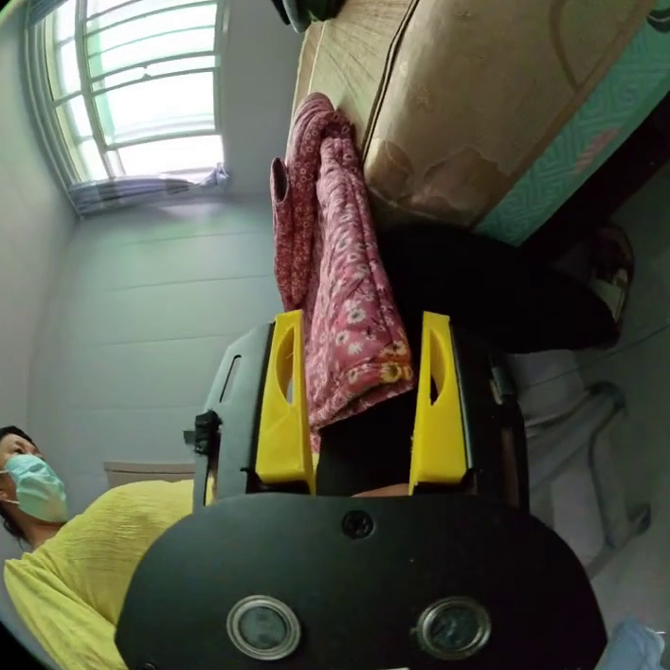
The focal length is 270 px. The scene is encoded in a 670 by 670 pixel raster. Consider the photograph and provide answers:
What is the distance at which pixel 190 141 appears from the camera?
6.497ft

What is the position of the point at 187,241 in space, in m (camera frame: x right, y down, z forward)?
(-1.451, -0.886, 2.293)

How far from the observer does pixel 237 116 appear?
1.735 metres

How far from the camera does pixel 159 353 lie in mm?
1878

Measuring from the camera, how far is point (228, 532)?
46 mm

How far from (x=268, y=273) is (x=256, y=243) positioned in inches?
14.72

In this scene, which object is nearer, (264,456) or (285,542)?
(285,542)

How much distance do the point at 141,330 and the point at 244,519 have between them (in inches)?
97.47

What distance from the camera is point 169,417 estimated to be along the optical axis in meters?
1.704

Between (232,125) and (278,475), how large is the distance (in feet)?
8.852

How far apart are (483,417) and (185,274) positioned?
258.2 centimetres

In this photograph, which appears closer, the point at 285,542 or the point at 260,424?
the point at 285,542

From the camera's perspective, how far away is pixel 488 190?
283 mm

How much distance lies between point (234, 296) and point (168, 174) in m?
1.630

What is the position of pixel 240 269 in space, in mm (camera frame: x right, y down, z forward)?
(-849, -570, 2259)

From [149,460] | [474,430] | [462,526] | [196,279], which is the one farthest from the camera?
[196,279]

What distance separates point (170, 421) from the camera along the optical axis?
1.696 meters

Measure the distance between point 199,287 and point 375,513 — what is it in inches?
96.26

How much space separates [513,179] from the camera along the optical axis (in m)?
0.259

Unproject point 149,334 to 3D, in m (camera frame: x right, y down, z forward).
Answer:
(-1.539, 0.000, 1.925)

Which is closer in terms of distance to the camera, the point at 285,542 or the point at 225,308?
the point at 285,542

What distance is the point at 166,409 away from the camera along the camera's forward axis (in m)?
1.724

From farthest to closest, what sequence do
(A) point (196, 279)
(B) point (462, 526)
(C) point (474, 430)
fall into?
(A) point (196, 279)
(C) point (474, 430)
(B) point (462, 526)
